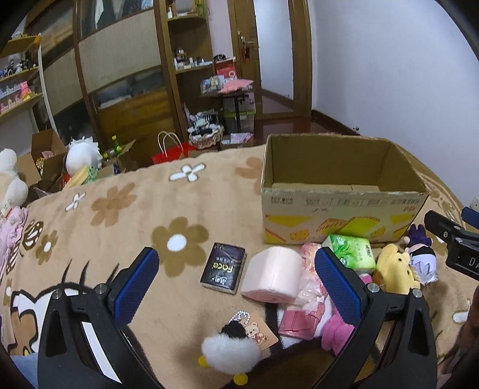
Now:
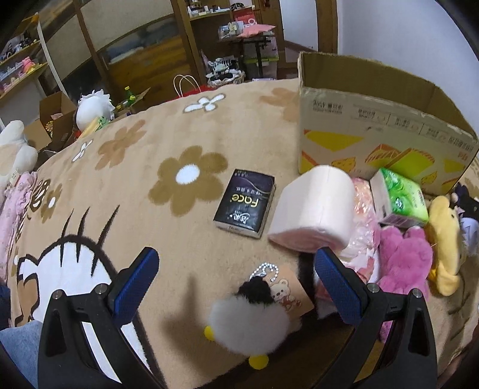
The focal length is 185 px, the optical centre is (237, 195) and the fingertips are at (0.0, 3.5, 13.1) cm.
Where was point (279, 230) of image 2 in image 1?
[246, 290]
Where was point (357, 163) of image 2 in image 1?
[310, 233]
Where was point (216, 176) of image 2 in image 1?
[200, 245]
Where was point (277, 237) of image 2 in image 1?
[247, 294]
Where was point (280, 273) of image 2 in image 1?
[251, 318]
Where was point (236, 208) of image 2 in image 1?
[216, 273]
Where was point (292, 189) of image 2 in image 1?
[255, 262]
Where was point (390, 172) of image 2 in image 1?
[338, 236]
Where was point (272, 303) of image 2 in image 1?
[246, 338]
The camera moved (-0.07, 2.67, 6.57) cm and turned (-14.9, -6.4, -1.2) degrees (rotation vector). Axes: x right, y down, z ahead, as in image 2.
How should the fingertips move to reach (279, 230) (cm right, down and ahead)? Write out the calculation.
Same point in image 1: (246, 290)
Lens distortion: small
With the camera's turn undone = (246, 290) rotated by (14.9, 6.4, 1.2) degrees = (264, 236)
Parallax in x = 264 - 279 = -15 px
Pixels from centre = 264 - 237 = 27 px
Depth = (focal length * move right - pixels from centre * move ahead) / parallax = (185 * (-0.07) - 27 * 6.57) / (-15) = (-12.95 - 177.39) / (-15) = -190.34 / (-15) = 12.7 cm
Right of the camera ≈ 3.0 cm
Down from the camera ≈ 2.5 cm
Offset = (right, down, depth) - fingertips = (3.0, 2.5, 12.7) - (0.0, 3.5, 13.1) = (3.0, -1.0, -0.4) cm
If I closed now, would that point be between the fingertips? maybe
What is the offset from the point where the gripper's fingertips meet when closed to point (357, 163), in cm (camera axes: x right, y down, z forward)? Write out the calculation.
Same point in image 1: (310, 233)
Lens distortion: too large to triangulate
Depth by eye ≈ 16.1 cm
Right of the camera ≈ 12.6 cm
Down from the camera ≈ -3.3 cm
Offset = (right, down, depth) - fingertips = (12.6, -3.3, 16.1) - (0.0, 3.5, 13.1) = (12.6, -6.8, 3.0) cm
If I closed now, would that point be between the fingertips? no
